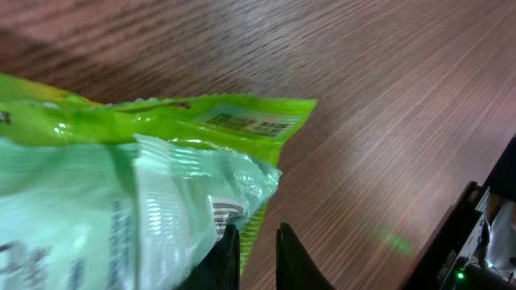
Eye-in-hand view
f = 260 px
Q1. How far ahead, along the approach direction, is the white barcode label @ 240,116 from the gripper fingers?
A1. ~20 mm

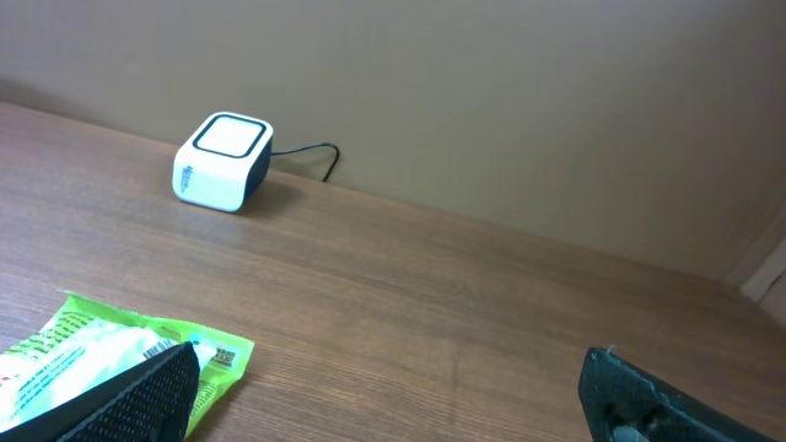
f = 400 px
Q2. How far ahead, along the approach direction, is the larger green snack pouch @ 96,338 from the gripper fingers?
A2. ~124 mm

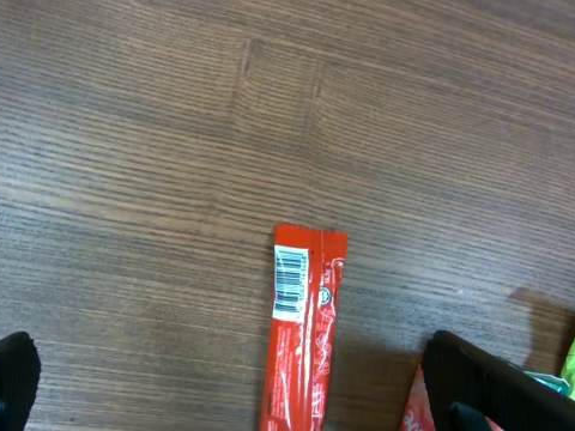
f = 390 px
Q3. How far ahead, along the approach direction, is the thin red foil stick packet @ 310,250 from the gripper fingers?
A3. ~82 mm

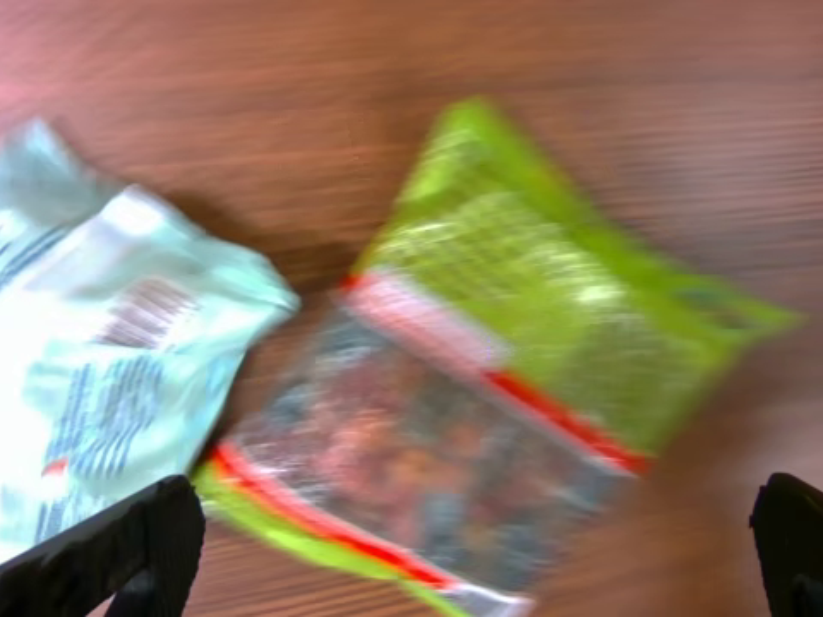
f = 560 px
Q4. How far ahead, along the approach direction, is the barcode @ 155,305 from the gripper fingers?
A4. ~59 mm

